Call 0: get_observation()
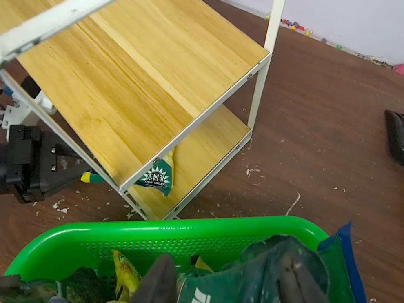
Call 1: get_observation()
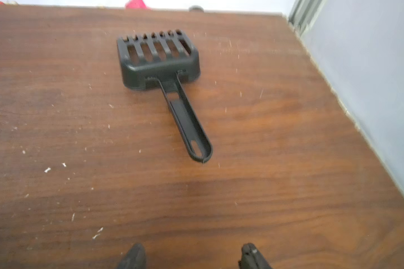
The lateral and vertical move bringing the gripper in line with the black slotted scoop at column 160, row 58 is 0.04 meters left and 0.08 meters up.
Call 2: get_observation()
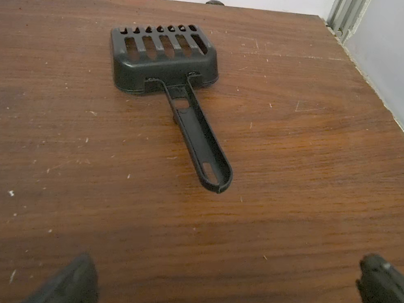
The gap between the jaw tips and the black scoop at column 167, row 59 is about 0.19 meters.
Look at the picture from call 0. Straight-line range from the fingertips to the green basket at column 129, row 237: 0.27 meters.
